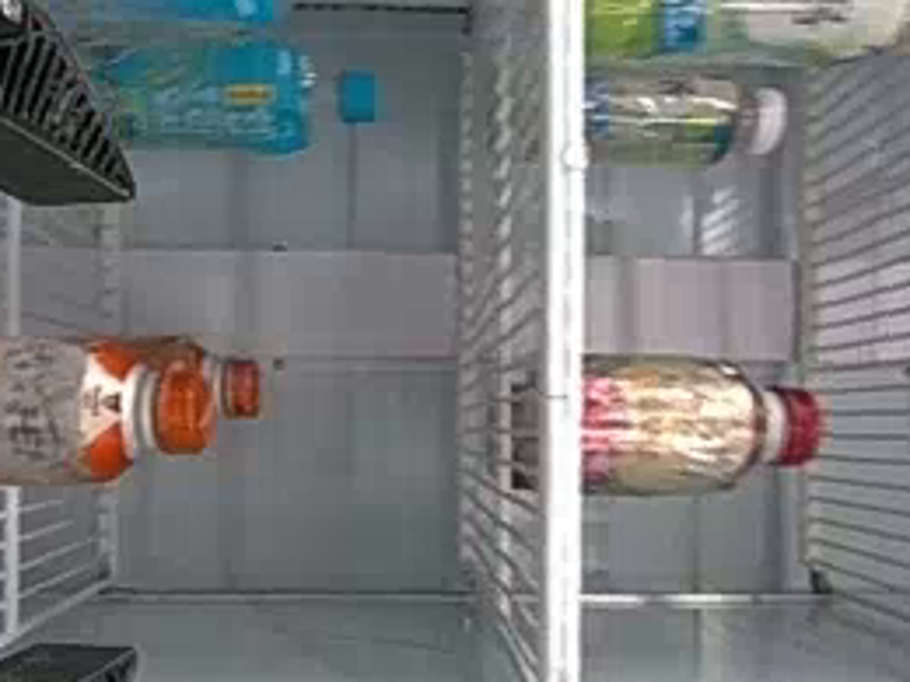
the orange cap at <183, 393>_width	2.6 centimeters
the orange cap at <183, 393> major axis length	4.0 centimeters
